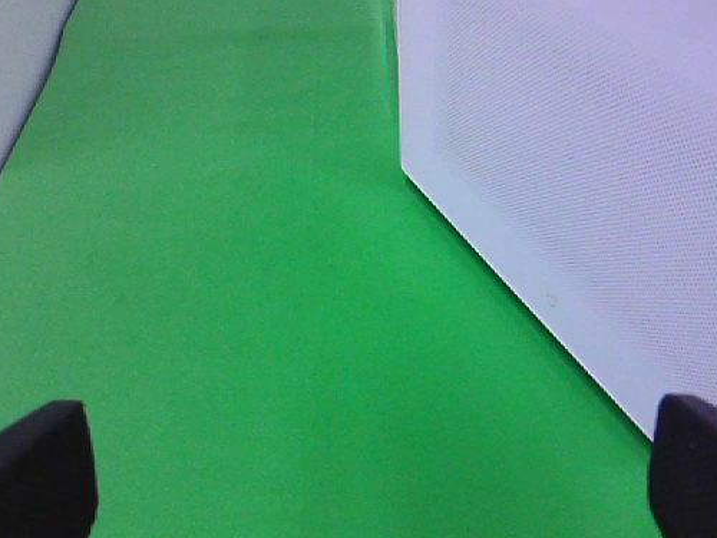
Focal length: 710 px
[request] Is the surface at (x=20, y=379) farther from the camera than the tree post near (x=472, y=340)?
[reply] I don't see any tree post in this image.
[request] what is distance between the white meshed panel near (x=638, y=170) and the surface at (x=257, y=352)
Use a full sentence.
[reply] Measured in 3D, the distance from the white meshed panel near (x=638, y=170) to the surface at (x=257, y=352) is 25.8 centimeters.
